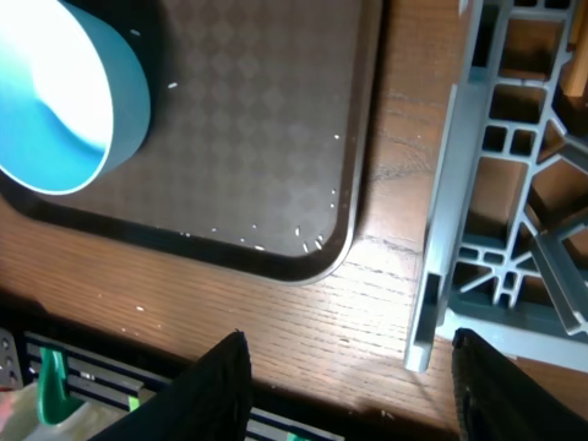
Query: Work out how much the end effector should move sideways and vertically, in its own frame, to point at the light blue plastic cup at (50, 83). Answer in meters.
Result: Go 0.207 meters to the left and 0.043 meters up.
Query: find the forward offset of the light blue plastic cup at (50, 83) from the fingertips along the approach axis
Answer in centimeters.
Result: 21.8 centimeters more.
